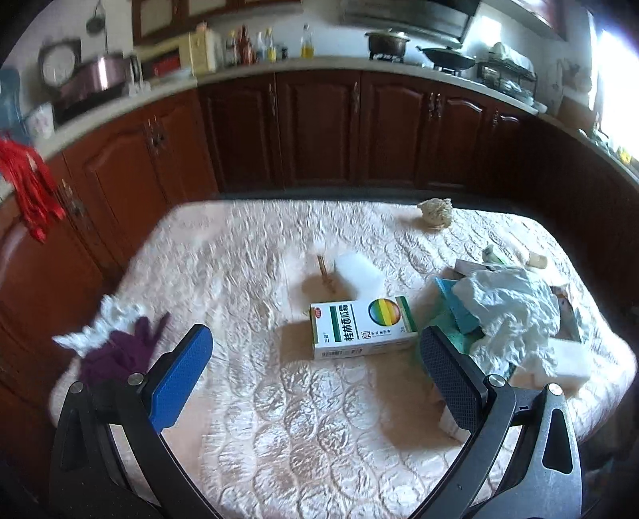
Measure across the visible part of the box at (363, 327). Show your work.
Actual size ≈ 5.5 cm
Edges: (361, 299), (366, 354)
Size in the image = √((366 - 361)² + (354 - 299)²) = 55 px
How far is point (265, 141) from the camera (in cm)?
114.0
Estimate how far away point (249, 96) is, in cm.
95.9
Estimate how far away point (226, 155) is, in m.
1.176
